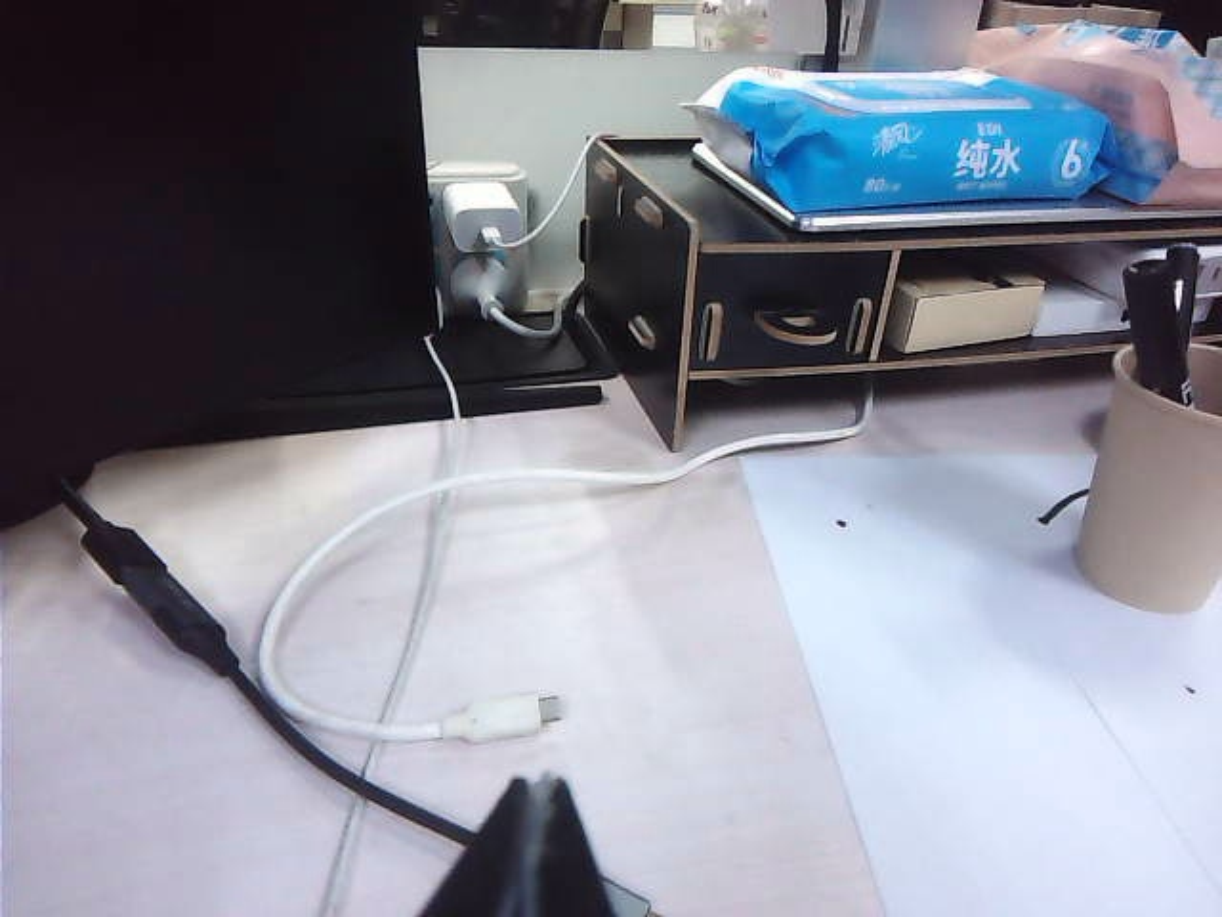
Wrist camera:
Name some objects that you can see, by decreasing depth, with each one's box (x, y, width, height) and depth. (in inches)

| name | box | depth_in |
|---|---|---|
| white power strip | [428, 160, 101, 155] | 21.8 |
| white power adapter | [441, 181, 82, 71] | 20.7 |
| small cardboard box | [884, 273, 160, 80] | 18.1 |
| pink plastic package | [970, 21, 252, 185] | 17.5 |
| black desk organizer | [582, 138, 640, 311] | 16.1 |
| blue wet wipes pack | [718, 69, 393, 143] | 15.8 |
| beige pen cup | [1077, 346, 145, 265] | 13.7 |
| black monitor | [0, 0, 435, 527] | 13.0 |
| black marker pen | [1123, 258, 70, 149] | 12.2 |
| white paper sheet | [743, 453, 479, 464] | 11.8 |
| white USB cable | [258, 388, 615, 353] | 11.3 |
| white USB cable | [317, 334, 149, 583] | 9.6 |

